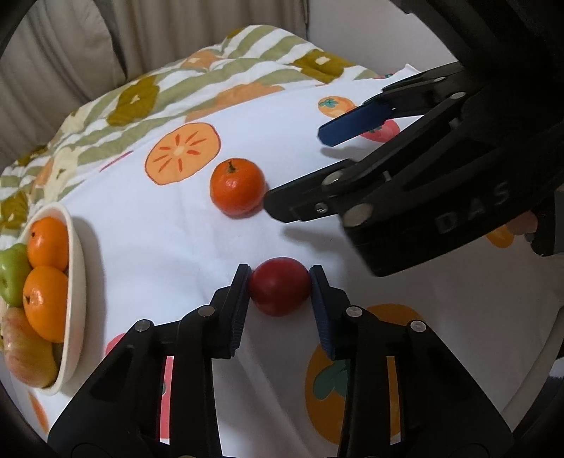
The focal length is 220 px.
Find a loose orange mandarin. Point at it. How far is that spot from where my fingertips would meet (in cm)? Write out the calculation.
Where the fingertips would meet: pixel (280, 272), depth: about 13.1 cm
Loose orange mandarin: pixel (237, 186), depth: about 13.2 cm
Forward = object depth - fingertip depth = 13.2 - 13.1 = 0.1 cm
Right of the fingertips: about -2.7 cm
Down from the fingertips: about -5.3 cm
Distance = sqrt(forward^2 + right^2 + down^2) = sqrt(0.1^2 + (-2.7)^2 + (-5.3)^2) = 5.9 cm
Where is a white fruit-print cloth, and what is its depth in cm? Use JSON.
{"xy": [158, 229], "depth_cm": 14.8}
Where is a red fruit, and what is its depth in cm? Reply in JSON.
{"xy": [280, 285], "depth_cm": 10.1}
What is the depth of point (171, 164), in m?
0.181
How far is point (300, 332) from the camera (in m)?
0.110
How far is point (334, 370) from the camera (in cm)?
9.7
